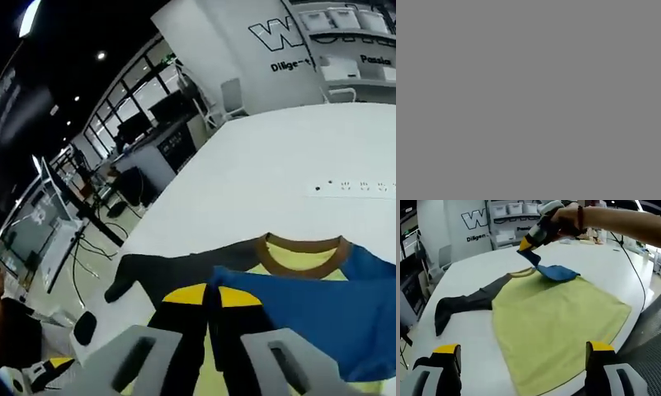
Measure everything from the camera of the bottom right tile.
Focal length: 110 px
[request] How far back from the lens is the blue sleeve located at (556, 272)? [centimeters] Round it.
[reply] Roughly 45 cm.
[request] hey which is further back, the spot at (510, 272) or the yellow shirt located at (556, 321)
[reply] The spot at (510, 272) is further.
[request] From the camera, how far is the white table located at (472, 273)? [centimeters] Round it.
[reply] Roughly 54 cm from the viewpoint.
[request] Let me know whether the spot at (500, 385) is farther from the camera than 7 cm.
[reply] yes
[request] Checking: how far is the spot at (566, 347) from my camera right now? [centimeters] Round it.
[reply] It's 19 cm away.
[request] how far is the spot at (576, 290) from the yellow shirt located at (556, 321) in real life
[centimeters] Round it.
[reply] ~15 cm
